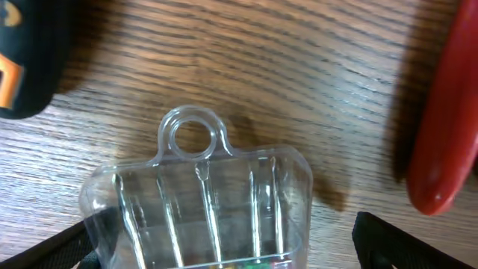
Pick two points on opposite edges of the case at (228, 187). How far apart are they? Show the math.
True size: about 8.9 cm
Edges: (82, 187), (312, 187)
Apparent size = 312 - 82 = 230 px
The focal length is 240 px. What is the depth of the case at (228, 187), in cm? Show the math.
Distance from the camera = focal length * true size / apparent size = 240 * 8.9 / 230 = 9.3 cm
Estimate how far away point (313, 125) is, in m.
0.09
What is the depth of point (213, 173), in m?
0.09
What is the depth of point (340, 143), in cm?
9.2
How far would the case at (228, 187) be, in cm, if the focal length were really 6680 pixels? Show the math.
Distance from the camera = focal length * true size / apparent size = 6680 * 8.9 / 230 = 258.5 cm
